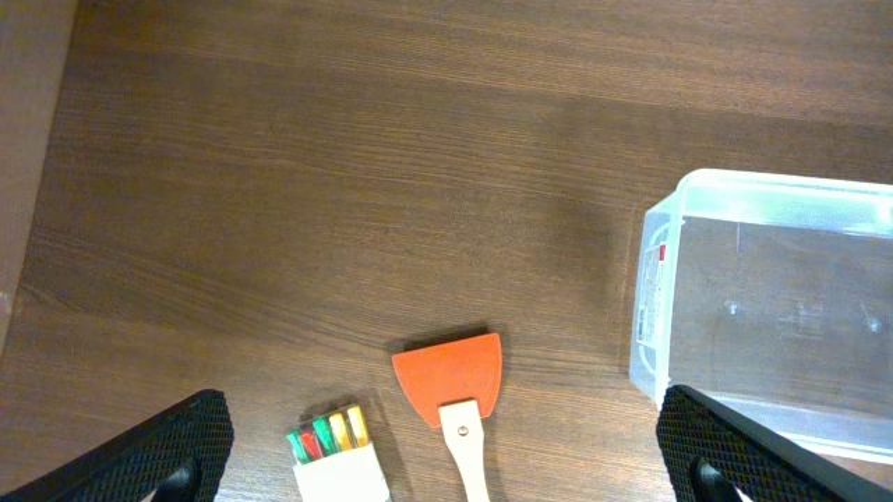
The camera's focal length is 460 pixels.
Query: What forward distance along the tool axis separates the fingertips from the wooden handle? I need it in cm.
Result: Estimated 22.4 cm.
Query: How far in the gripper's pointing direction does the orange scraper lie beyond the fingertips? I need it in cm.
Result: About 24.7 cm, forward only.
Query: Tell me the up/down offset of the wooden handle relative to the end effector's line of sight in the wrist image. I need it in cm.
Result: 23.3 cm down.
